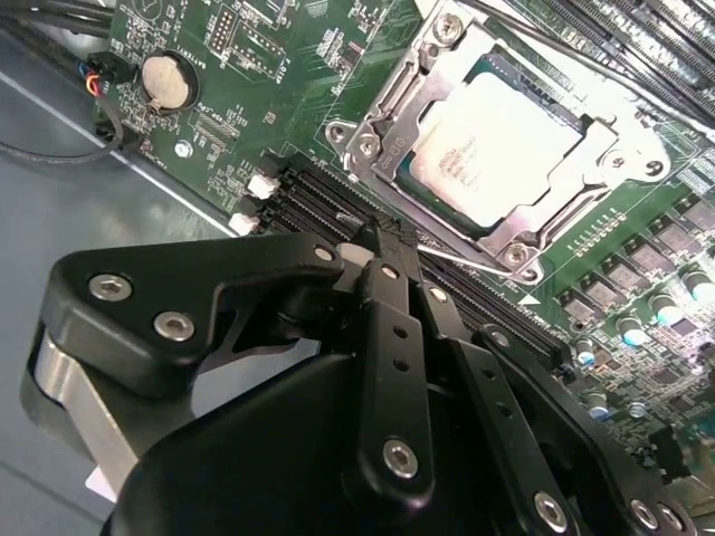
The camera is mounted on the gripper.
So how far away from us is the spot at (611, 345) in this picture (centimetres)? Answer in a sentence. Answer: The camera sees the spot at (611, 345) at a depth of 18.4 centimetres.
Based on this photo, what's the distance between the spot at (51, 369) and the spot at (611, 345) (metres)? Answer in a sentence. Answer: Taking depth into account, the spot at (51, 369) and the spot at (611, 345) are 0.193 metres apart.
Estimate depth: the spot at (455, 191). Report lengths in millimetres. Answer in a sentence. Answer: The spot at (455, 191) appears at a camera distance of 160 millimetres.
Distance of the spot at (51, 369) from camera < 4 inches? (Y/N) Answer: Y.
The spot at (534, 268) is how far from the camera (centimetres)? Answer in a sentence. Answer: The spot at (534, 268) sits 17.4 centimetres from the camera.
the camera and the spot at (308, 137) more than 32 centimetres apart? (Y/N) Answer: N.
